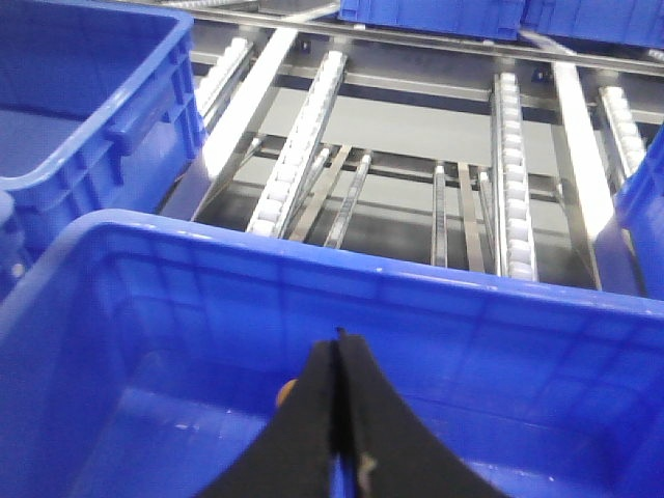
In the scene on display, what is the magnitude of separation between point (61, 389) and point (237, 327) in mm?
121

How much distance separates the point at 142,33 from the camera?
1.953 ft

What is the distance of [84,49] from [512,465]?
636 millimetres

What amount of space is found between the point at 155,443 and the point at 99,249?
0.517 feet

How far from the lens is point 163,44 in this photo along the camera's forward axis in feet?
1.684

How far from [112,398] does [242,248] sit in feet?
0.599

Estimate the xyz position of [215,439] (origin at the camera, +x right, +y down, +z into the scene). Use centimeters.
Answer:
(-9.3, 15.5, 39.4)

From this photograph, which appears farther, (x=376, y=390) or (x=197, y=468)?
(x=197, y=468)

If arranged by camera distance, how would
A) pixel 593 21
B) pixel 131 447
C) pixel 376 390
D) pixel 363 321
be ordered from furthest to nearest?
pixel 593 21 → pixel 131 447 → pixel 363 321 → pixel 376 390

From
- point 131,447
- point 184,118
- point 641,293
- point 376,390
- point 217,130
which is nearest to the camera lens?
point 376,390

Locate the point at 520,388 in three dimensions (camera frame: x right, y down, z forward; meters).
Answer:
(0.134, 0.109, 0.371)

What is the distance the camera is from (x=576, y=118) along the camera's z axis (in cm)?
76.5

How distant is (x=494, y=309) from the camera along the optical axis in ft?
1.047

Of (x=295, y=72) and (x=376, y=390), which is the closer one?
(x=376, y=390)

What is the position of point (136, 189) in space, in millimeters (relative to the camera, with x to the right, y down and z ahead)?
(-202, -49, 515)

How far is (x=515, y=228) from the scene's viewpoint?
575 mm

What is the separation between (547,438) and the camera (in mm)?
398

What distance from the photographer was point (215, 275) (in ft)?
1.157

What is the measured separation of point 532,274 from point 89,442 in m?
0.424

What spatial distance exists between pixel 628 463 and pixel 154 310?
36.2cm

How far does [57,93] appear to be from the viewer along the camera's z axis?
0.670 m

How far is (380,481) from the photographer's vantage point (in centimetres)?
6.4

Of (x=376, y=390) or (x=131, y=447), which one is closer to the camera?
(x=376, y=390)
